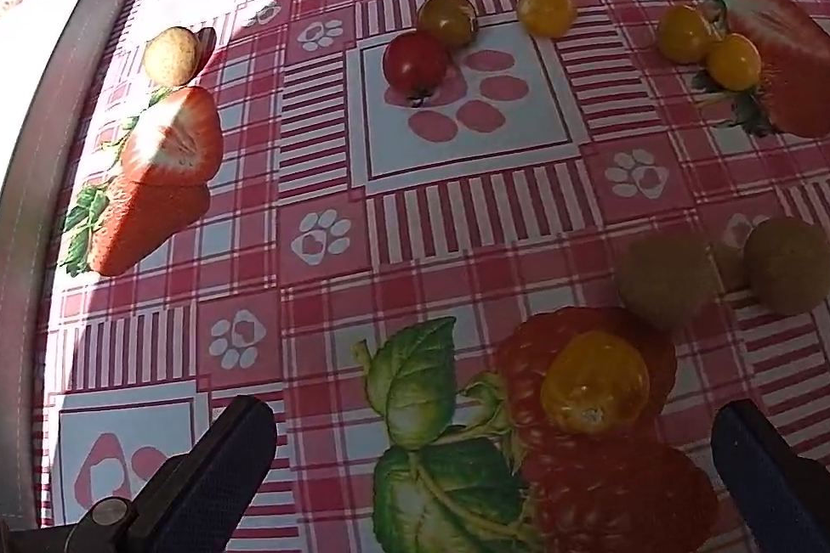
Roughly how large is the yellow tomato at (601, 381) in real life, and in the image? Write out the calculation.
Physical size ≈ 2.5 cm
Edge pixels: (563, 431), (630, 344)
Apparent size = √((630 - 563)² + (431 - 344)²) = 110 px
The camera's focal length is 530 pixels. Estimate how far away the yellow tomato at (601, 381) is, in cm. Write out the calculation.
Distance from the camera = focal length · physical size / apparent size = 530 · 2.5 / 110 = 12.0 cm
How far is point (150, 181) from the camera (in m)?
0.168
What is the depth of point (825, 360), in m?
0.126
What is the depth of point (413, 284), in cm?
14.4
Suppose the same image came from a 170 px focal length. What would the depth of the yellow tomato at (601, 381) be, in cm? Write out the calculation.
Distance from the camera = focal length · physical size / apparent size = 170 · 2.5 / 110 = 3.9 cm
